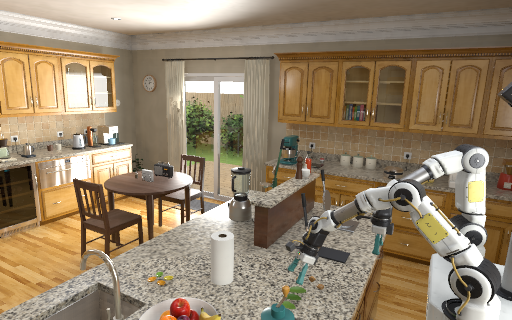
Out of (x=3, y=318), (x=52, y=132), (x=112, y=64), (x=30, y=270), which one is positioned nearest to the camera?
(x=3, y=318)

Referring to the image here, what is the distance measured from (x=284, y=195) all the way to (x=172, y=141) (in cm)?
408.3

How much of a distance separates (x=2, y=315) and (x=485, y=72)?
4.129 m

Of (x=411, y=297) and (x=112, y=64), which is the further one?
(x=112, y=64)

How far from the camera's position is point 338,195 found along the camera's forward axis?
3941mm

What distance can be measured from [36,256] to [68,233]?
1.957 feet

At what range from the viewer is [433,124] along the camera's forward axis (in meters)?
3.618

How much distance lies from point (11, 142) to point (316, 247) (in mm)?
4836

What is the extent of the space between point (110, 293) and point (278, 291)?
0.787 metres

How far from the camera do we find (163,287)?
61.66 inches

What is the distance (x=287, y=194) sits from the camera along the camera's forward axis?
2100 millimetres

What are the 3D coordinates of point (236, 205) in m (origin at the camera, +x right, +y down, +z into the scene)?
(-0.137, 0.320, 2.346)

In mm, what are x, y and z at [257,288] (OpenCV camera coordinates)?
(7, 609, 1580)

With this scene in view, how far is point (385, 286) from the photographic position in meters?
3.248

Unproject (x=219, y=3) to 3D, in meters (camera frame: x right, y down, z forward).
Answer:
(-0.381, -1.633, 3.477)

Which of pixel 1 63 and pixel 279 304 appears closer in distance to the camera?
pixel 279 304

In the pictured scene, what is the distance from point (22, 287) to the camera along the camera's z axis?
3.063 metres

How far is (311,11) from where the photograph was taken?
12.162 feet

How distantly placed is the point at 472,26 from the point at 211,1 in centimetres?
277.3

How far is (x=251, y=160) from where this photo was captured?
5.076m

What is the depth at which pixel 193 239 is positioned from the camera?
207.3 cm

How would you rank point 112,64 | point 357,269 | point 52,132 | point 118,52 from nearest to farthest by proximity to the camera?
point 357,269, point 52,132, point 112,64, point 118,52
